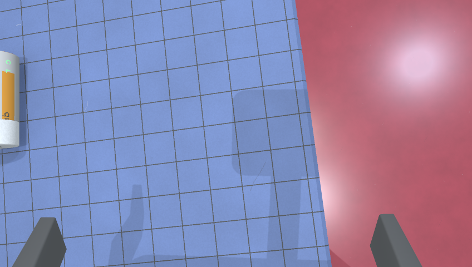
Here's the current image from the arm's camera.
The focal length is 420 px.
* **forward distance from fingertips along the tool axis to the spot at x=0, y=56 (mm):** 113
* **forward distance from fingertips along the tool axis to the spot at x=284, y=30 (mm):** 118
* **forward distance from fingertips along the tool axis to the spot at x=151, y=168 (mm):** 79
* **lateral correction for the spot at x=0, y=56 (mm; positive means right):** -117
